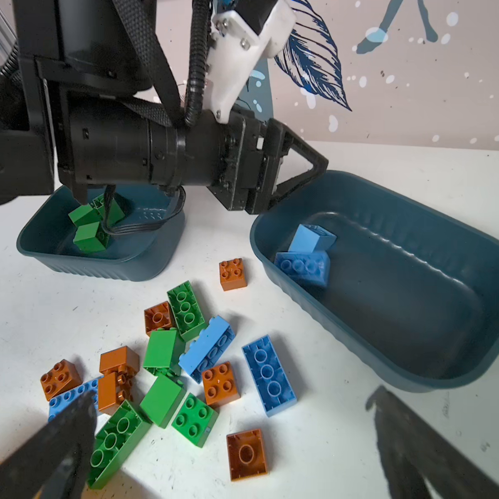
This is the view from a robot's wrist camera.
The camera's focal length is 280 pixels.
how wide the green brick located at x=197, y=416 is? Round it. 0.03m
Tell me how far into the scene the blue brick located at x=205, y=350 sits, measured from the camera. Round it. 0.30m
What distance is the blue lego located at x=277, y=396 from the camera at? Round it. 0.26m
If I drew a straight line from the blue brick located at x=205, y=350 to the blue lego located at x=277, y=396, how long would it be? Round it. 0.08m
